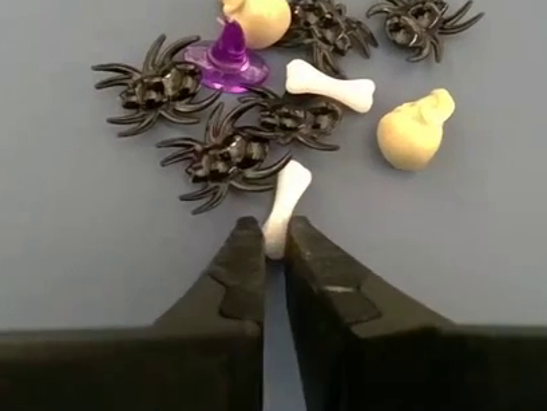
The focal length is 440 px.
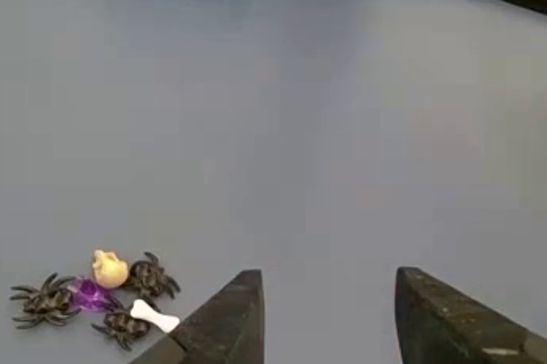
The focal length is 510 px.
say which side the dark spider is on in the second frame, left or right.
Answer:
Left.
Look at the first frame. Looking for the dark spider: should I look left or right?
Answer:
Left.
